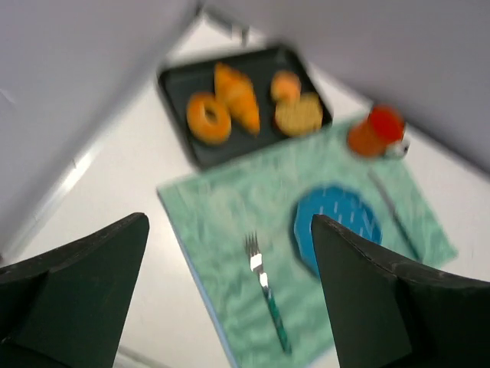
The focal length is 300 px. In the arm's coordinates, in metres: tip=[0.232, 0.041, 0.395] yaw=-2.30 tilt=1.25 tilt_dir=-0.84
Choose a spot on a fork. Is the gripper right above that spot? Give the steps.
Fork: pixel (253, 249)
Spot straight below the gripper: (166, 271)
Gap right in the picture ~ 0.149 m
Gap up in the picture ~ 0.042 m
Picture right, in the arm's axes = (cos(yaw), sin(yaw)) = (cos(-2.30), sin(-2.30)) = (-0.666, -0.746)
Picture up, in the arm's axes = (-sin(yaw), cos(yaw)) = (0.746, -0.666)
Move = gap right * picture right + gap up * picture up = 0.149 * (-0.666, -0.746) + 0.042 * (0.746, -0.666) = (-0.068, -0.139) m
New position = tip + move = (0.232, 0.041) + (-0.068, -0.139) = (0.164, -0.098) m
Distance to move = sqrt((-0.068)**2 + (-0.139)**2) = 0.155 m
Lined up (within 0.02 m)? 0.155 >= 0.02, so no
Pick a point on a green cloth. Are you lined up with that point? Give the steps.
Green cloth: pixel (250, 195)
Spot straight below the gripper: (166, 271)
Gap right in the picture ~ 0.144 m
Gap up in the picture ~ 0.143 m
Picture right, in the arm's axes = (cos(yaw), sin(yaw)) = (cos(-2.30), sin(-2.30)) = (-0.666, -0.746)
Picture up, in the arm's axes = (-sin(yaw), cos(yaw)) = (0.746, -0.666)
Move = gap right * picture right + gap up * picture up = 0.144 * (-0.666, -0.746) + 0.143 * (0.746, -0.666) = (0.011, -0.203) m
New position = tip + move = (0.232, 0.041) + (0.011, -0.203) = (0.243, -0.162) m
Distance to move = sqrt(0.011**2 + (-0.203)**2) = 0.203 m
Lined up (within 0.02 m)? 0.203 >= 0.02, so no
